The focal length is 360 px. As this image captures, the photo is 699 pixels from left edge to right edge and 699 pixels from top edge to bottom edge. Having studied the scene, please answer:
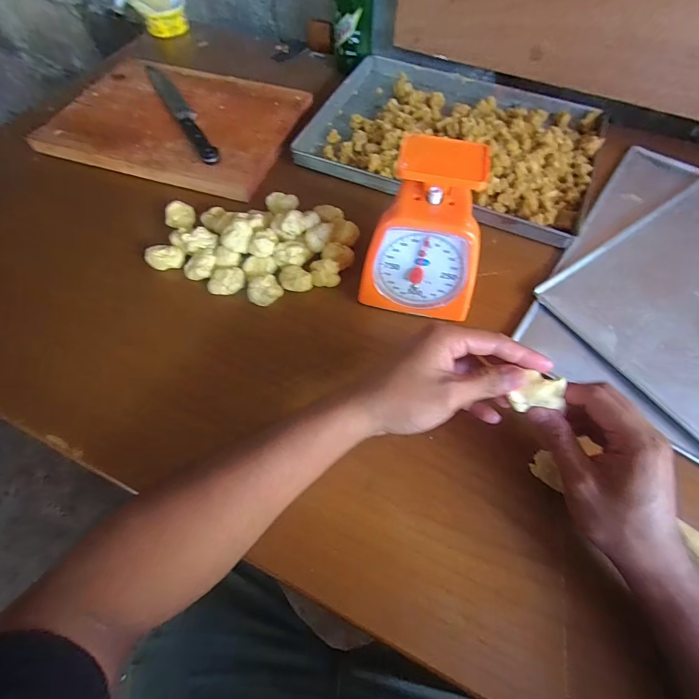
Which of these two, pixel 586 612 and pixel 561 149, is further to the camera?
pixel 561 149

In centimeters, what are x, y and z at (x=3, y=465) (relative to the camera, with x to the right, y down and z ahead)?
(-111.0, 37.2, 116.4)

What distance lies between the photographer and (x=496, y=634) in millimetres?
287

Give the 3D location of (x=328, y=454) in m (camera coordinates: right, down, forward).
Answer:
(-0.016, 0.081, 0.280)

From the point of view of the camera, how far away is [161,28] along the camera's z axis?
0.741 meters

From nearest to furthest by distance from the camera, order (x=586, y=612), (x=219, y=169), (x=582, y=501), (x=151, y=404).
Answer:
1. (x=582, y=501)
2. (x=586, y=612)
3. (x=151, y=404)
4. (x=219, y=169)

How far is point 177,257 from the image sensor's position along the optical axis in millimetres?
447

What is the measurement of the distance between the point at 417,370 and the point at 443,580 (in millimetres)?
190

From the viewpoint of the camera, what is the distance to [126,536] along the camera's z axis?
0.254 metres

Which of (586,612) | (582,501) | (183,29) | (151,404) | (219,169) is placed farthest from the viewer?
(183,29)

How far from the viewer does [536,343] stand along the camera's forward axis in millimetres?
406

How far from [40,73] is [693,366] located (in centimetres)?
213.7

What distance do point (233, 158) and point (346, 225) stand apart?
0.214 metres

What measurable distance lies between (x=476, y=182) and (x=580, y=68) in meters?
0.453

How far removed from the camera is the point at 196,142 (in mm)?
525

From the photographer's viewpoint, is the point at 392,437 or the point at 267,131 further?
the point at 267,131

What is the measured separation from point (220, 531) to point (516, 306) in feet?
1.234

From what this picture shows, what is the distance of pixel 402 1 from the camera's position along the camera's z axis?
58.9 centimetres

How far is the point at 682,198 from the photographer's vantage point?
0.519 metres

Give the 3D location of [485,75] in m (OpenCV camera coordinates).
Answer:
(0.244, -0.490, 0.648)

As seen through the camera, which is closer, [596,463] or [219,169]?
[596,463]

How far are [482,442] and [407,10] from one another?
0.693 m

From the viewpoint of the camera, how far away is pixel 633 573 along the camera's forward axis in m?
0.250
